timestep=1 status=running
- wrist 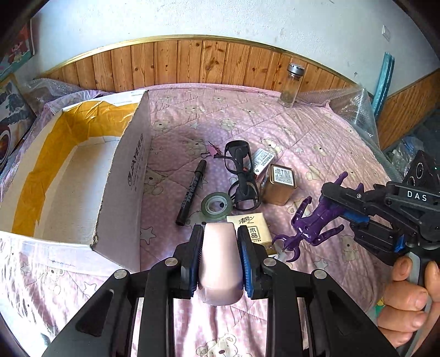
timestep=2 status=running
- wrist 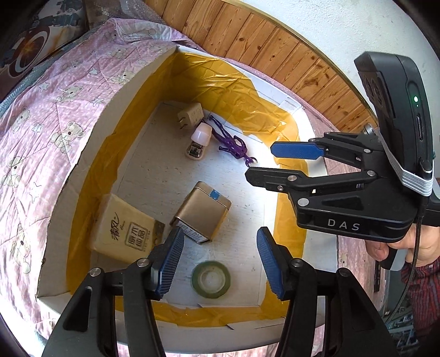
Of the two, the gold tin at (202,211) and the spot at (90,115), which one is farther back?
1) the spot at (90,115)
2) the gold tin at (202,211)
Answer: 1) the spot at (90,115)
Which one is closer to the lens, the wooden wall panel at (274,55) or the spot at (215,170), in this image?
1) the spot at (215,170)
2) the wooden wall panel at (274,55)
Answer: 1) the spot at (215,170)
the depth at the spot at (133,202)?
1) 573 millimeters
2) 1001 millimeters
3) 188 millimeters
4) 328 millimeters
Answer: 3) 188 millimeters
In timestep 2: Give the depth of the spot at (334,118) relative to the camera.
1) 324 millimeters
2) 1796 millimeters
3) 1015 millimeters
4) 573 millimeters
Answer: 4) 573 millimeters
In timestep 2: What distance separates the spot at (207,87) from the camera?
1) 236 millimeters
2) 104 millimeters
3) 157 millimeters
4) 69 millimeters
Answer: 1) 236 millimeters
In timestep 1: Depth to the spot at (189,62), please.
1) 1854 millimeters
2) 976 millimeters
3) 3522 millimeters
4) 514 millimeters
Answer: 4) 514 millimeters
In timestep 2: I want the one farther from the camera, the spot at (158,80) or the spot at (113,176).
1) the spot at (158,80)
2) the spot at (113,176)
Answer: 1) the spot at (158,80)
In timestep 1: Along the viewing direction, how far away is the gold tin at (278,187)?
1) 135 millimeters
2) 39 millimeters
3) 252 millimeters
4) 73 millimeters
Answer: 3) 252 millimeters
